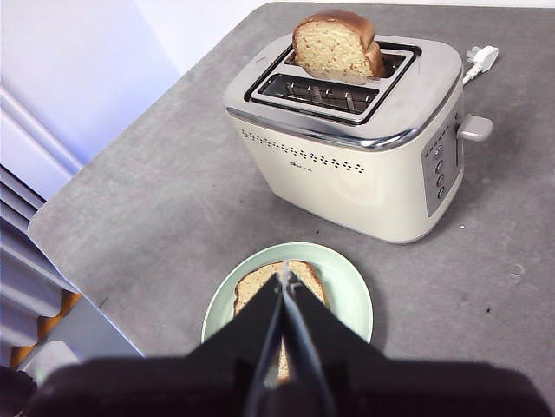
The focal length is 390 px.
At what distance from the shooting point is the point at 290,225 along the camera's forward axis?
55.0 centimetres

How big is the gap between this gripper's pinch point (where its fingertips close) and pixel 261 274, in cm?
36.2

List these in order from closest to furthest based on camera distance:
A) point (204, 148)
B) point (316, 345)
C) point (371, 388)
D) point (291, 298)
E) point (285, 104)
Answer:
point (371, 388) < point (316, 345) < point (291, 298) < point (285, 104) < point (204, 148)

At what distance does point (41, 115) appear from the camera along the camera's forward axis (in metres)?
1.312

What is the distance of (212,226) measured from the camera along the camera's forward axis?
1.974 ft

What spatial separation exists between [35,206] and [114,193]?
877mm

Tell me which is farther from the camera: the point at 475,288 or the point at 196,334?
the point at 196,334

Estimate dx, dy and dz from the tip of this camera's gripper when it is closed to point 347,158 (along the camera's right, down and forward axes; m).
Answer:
(0.060, -0.072, 0.236)

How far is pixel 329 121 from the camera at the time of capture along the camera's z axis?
0.372 meters

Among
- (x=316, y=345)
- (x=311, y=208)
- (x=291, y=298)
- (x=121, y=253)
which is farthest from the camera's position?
(x=121, y=253)

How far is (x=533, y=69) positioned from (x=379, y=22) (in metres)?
0.329

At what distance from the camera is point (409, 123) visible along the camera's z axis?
1.106 ft

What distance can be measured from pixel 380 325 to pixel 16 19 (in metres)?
1.360

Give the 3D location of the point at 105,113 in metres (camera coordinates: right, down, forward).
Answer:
(-0.667, -0.350, 1.463)

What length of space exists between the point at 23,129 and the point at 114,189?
79.3cm

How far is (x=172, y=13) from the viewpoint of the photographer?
1345mm

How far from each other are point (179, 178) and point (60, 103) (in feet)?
2.999

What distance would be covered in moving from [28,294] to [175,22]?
1173 millimetres

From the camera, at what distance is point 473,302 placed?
0.406m

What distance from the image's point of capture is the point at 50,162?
138.7 cm

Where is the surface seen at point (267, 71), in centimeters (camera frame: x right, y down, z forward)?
(-2.0, -16.0, 46.2)

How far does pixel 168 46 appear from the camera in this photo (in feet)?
5.025

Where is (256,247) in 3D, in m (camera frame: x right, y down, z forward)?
(-0.040, 0.056, 0.548)

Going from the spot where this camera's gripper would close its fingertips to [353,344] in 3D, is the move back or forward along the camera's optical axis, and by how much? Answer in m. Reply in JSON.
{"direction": "back", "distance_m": 0.048}

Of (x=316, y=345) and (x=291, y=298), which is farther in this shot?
(x=291, y=298)

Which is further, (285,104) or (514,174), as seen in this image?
(514,174)

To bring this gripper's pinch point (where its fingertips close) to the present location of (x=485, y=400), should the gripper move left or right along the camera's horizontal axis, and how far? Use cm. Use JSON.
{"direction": "right", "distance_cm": 2.7}
